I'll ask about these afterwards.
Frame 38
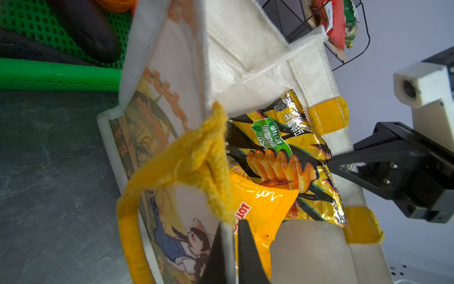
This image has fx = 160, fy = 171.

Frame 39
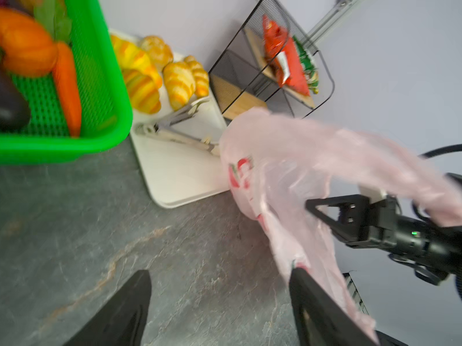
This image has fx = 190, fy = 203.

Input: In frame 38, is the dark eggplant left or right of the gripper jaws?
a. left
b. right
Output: a
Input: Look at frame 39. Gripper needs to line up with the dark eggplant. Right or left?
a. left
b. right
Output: a
